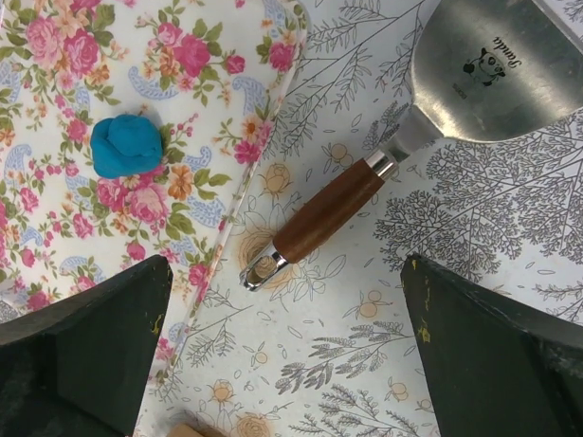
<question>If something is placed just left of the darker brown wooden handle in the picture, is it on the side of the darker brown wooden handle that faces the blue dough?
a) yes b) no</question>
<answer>a)</answer>
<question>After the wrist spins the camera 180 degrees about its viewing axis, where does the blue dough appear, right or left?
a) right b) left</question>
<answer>a)</answer>
